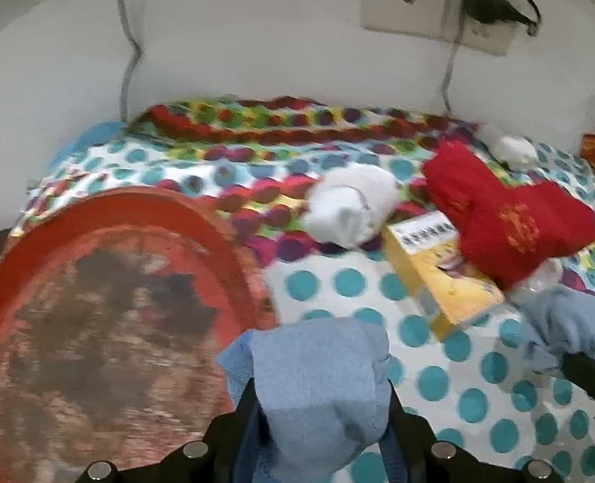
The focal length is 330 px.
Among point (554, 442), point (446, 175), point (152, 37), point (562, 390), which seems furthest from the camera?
point (152, 37)

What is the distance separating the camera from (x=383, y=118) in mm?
366

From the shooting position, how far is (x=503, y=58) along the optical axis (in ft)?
0.973

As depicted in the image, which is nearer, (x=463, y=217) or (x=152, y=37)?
(x=463, y=217)

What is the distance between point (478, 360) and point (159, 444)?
229mm

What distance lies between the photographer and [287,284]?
24.2 cm

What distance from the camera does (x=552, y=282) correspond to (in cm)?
20.5

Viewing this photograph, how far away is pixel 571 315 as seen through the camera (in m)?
0.129

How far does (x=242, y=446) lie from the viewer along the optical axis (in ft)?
0.228

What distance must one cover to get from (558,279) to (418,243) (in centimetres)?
13.1

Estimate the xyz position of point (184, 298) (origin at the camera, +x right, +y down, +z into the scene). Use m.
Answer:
(-0.086, 0.041, 0.237)

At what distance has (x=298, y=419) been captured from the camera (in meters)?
0.082

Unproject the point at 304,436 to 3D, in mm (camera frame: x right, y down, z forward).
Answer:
(1, 54, 81)

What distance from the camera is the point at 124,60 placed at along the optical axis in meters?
0.321

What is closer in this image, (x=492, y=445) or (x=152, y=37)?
(x=492, y=445)

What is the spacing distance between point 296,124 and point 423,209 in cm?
18.2

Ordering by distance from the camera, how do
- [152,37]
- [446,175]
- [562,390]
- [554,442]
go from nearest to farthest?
1. [554,442]
2. [562,390]
3. [446,175]
4. [152,37]

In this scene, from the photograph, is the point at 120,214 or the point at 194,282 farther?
the point at 120,214

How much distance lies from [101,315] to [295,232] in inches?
6.96

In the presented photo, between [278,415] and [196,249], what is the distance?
0.200 m

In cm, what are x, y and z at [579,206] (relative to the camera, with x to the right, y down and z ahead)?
(19.7, -3.6, 17.0)

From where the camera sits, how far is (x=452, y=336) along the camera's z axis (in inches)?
8.31

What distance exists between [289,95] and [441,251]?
0.884 ft
